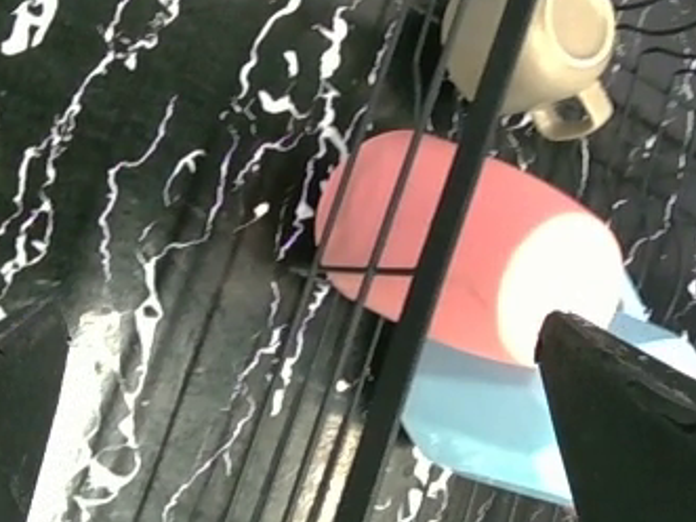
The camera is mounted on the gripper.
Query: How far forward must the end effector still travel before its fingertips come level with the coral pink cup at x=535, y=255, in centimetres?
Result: roughly 7.5 cm
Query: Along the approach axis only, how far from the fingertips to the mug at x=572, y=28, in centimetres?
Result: roughly 20.3 cm
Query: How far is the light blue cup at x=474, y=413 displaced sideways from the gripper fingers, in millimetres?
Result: right: 62 mm
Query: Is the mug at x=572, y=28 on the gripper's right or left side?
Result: right
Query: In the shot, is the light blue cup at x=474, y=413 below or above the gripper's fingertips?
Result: below
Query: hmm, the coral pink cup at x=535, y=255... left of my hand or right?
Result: right
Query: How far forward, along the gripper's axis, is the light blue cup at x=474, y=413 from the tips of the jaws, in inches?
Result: roughly 2.6 in
